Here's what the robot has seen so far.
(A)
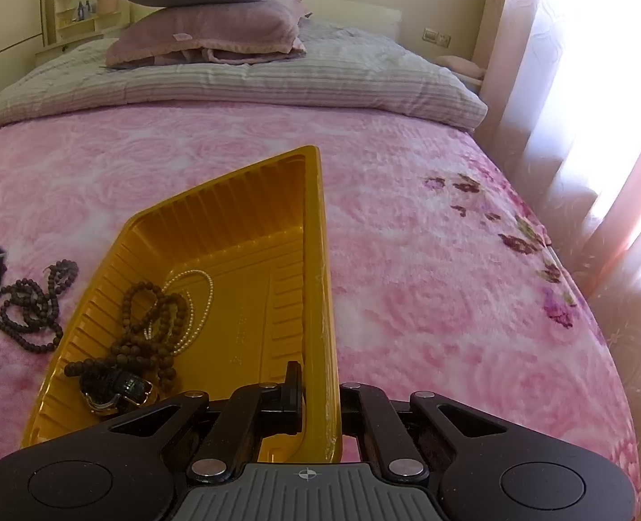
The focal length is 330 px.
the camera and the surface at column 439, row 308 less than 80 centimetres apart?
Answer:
yes
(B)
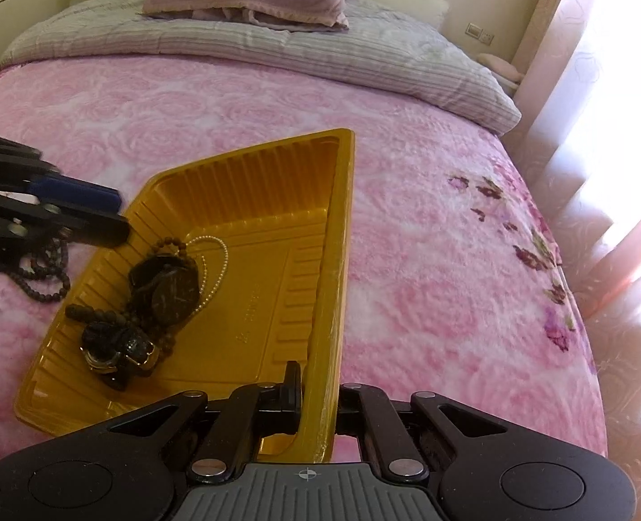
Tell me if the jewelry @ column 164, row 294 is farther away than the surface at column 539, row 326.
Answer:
no
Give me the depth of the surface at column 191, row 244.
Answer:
30.2 centimetres
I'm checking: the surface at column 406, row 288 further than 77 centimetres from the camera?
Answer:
no
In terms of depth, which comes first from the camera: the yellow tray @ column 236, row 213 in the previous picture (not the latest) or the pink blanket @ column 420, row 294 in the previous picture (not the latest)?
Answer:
the yellow tray
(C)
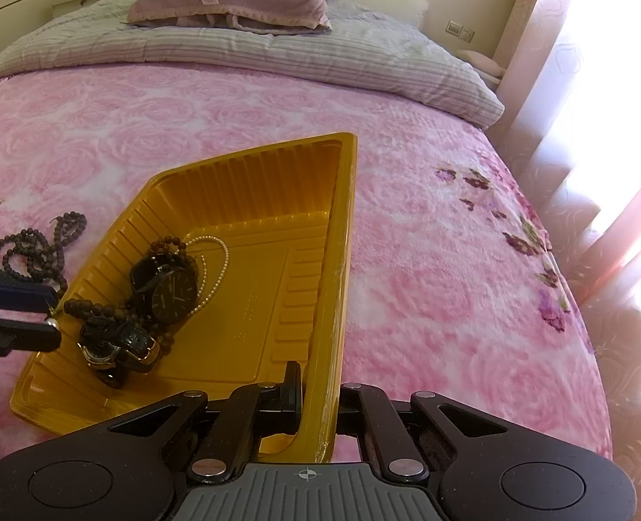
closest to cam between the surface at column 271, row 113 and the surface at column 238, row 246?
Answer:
the surface at column 238, row 246
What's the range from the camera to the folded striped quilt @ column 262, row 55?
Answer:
61.9 centimetres
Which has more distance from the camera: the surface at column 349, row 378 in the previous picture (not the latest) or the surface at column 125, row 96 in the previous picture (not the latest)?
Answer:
the surface at column 125, row 96 in the previous picture (not the latest)
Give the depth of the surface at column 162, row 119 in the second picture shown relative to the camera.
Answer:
45.7 centimetres
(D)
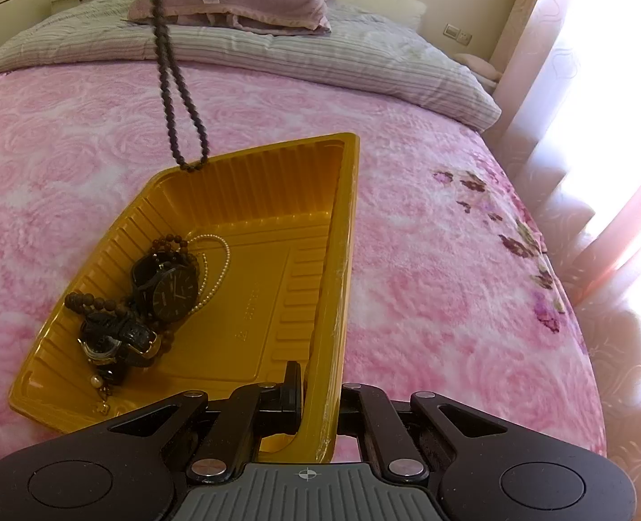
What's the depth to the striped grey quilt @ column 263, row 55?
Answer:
62.2 centimetres
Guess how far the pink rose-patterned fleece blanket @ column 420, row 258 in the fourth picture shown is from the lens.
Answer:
36.8 centimetres
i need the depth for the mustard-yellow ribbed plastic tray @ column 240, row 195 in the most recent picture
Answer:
27.4 centimetres
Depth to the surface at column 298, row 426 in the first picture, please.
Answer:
8.5 centimetres
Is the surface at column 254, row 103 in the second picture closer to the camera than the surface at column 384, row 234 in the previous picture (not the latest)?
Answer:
no
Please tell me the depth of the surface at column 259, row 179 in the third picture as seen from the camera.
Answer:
29.5 centimetres
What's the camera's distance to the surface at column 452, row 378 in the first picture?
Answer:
25.4 centimetres
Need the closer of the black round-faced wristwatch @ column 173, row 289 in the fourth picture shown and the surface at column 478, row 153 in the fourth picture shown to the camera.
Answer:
the black round-faced wristwatch @ column 173, row 289 in the fourth picture shown
